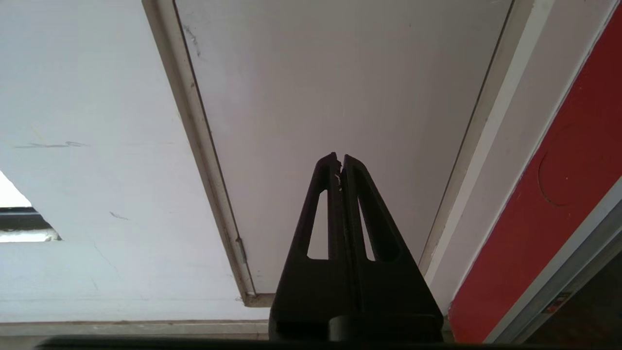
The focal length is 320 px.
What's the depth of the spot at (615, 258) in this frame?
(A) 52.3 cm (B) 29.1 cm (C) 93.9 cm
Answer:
A
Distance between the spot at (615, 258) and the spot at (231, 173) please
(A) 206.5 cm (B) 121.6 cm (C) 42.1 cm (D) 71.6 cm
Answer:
D
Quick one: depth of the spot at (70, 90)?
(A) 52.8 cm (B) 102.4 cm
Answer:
A
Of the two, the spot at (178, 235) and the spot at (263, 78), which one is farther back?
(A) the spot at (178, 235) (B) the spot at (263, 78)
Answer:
A
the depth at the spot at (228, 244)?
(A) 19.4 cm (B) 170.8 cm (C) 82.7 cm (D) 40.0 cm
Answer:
C
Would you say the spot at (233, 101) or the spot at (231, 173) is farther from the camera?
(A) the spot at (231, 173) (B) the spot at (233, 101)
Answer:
A
